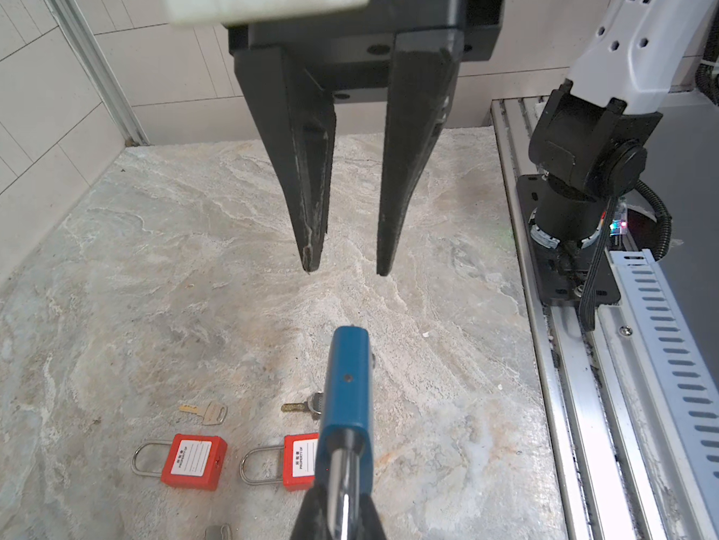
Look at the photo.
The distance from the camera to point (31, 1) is 23 inches.
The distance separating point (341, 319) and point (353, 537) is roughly 13 inches.
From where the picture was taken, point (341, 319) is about 16 inches away.
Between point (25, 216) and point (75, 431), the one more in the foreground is point (75, 431).
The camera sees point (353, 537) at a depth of 3 inches.
